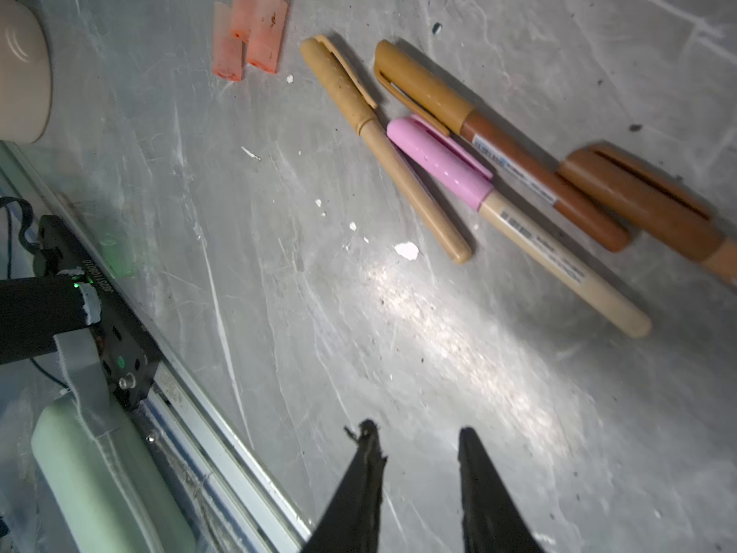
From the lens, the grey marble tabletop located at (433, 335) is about 0.160 m away.
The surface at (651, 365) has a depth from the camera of 0.110 m.
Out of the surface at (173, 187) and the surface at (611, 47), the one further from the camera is the surface at (173, 187).
